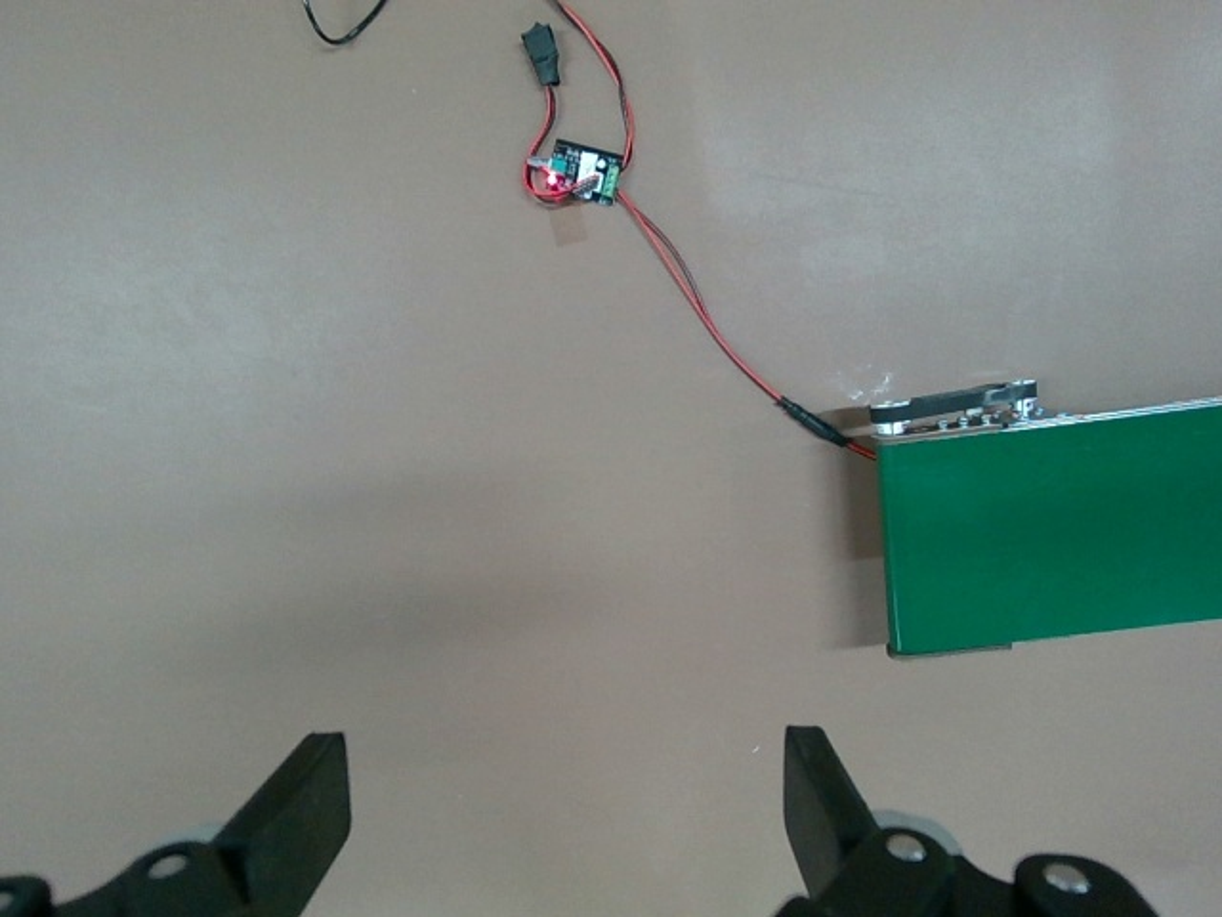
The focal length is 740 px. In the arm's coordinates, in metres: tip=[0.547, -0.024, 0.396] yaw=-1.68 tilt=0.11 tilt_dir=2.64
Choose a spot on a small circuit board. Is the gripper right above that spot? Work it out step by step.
Small circuit board: at (579, 163)
Spot straight below the gripper: (626, 448)
Gap right in the image ≈ -0.029 m
Gap up in the image ≈ 0.204 m
Image right, in the arm's axes = (cos(yaw), sin(yaw)) = (cos(-1.68), sin(-1.68)) = (-0.109, -0.994)
Image up, in the arm's axes = (-sin(yaw), cos(yaw)) = (0.994, -0.109)
Move = gap right * image right + gap up * image up = -0.029 * (-0.109, -0.994) + 0.204 * (0.994, -0.109) = (0.206, 0.007) m
Goal = tip + move = (0.547, -0.024) + (0.206, 0.007) = (0.753, -0.017) m
Distance to move = sqrt(0.206^2 + 0.007^2) = 0.206 m
Lined up (within 0.02 m)? 0.206 >= 0.02, so no
